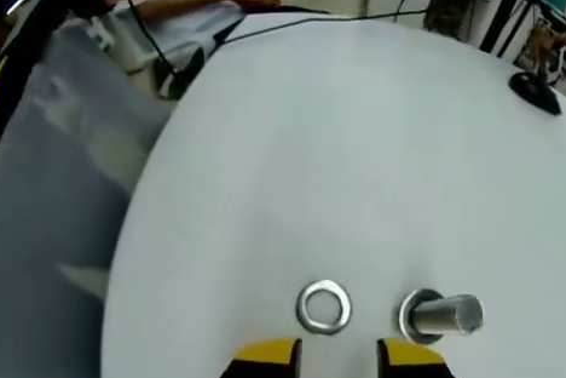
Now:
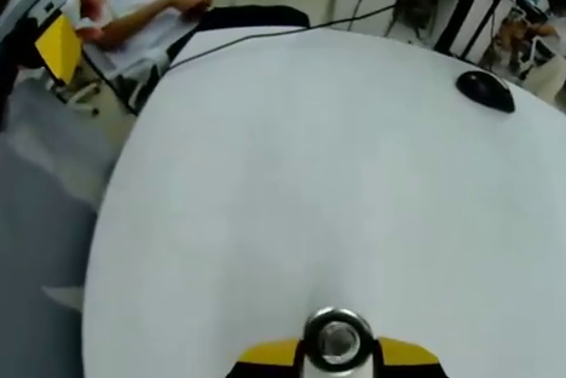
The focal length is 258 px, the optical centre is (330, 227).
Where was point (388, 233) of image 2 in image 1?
[467, 220]
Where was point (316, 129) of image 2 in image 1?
[388, 111]
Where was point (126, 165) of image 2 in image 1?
[172, 134]
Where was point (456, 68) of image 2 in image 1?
[507, 69]
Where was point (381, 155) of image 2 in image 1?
[454, 143]
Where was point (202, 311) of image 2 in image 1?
[264, 299]
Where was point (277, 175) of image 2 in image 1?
[353, 152]
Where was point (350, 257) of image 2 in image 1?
[433, 242]
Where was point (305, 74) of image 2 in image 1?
[369, 60]
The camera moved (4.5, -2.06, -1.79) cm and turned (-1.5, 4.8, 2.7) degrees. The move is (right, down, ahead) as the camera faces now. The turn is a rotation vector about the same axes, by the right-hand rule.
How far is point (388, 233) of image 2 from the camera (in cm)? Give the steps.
Match in image 1: (467, 220)
Lens distortion: too large to triangulate
Depth by eye ≈ 21.2 cm
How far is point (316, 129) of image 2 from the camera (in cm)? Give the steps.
Match in image 1: (388, 111)
Lens distortion: too large to triangulate
Depth by eye ≈ 23.9 cm
